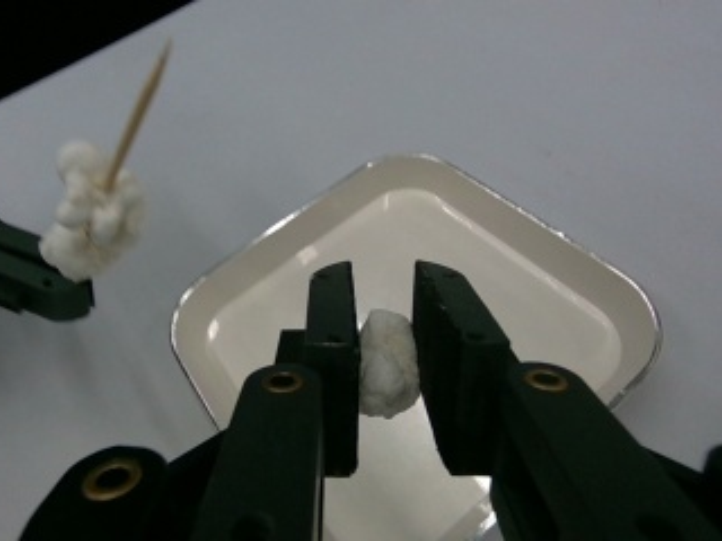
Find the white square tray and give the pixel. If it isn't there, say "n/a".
(583, 289)
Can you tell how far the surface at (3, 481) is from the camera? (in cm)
19.8
